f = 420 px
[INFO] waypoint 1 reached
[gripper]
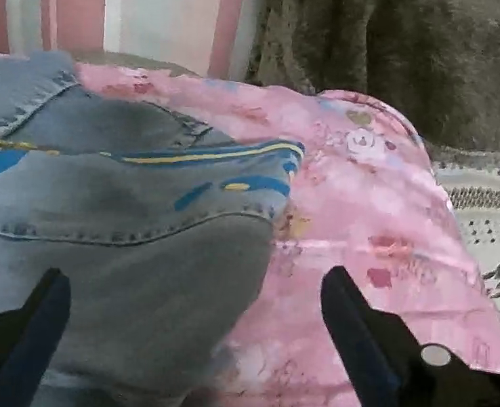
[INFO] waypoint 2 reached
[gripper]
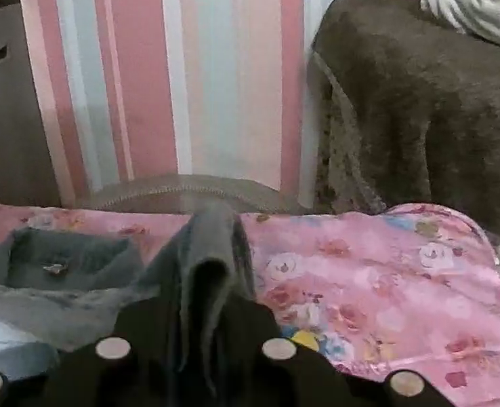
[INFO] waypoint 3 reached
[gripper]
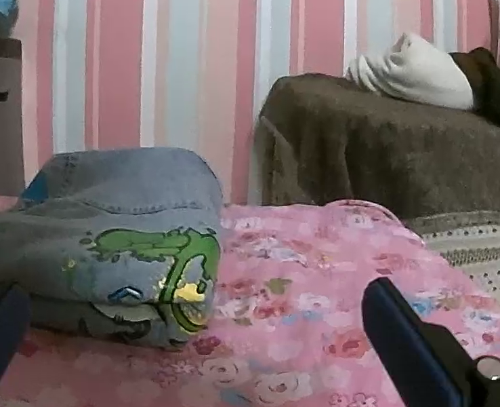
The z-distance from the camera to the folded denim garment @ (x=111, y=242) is 12 inches.
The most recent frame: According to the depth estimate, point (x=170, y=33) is 38 inches from the camera.
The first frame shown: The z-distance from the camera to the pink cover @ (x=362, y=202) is 12 inches.
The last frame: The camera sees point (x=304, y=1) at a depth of 39 inches.
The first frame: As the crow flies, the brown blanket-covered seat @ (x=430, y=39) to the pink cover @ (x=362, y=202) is 8 inches.
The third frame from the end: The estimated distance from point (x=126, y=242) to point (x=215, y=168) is 3 inches.
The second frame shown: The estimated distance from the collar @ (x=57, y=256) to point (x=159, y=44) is 23 inches.
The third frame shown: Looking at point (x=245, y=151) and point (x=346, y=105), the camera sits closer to point (x=346, y=105).
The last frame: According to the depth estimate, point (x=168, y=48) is 39 inches from the camera.
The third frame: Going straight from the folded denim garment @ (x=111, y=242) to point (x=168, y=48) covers 32 inches.
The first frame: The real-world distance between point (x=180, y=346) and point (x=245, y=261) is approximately 2 inches.
